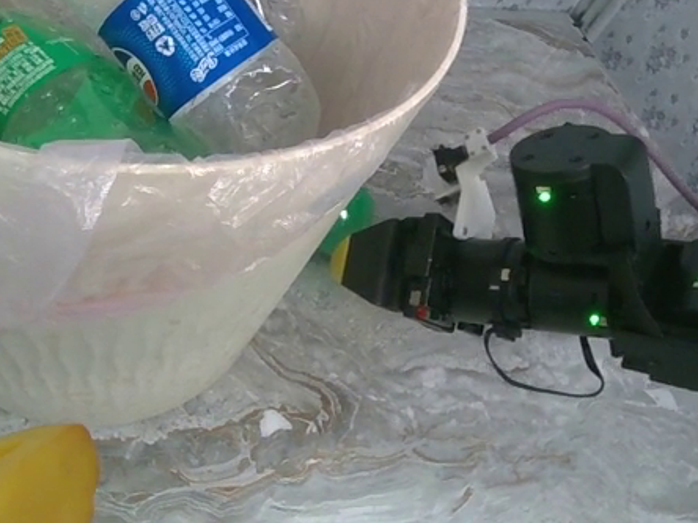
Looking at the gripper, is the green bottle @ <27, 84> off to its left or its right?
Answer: left
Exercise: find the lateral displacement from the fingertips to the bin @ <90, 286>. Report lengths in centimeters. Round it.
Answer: left by 9
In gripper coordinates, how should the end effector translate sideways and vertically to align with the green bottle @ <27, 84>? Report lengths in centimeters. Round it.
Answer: left by 14, up by 2
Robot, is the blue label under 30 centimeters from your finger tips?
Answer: Yes.
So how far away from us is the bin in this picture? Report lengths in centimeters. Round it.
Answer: 18
